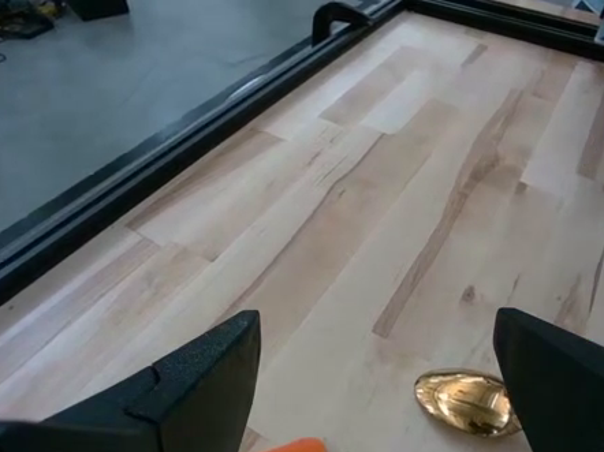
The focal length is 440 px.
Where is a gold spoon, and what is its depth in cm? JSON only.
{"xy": [461, 395], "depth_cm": 27.1}
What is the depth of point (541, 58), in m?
0.61
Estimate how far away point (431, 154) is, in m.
0.45
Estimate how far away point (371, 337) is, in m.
0.31
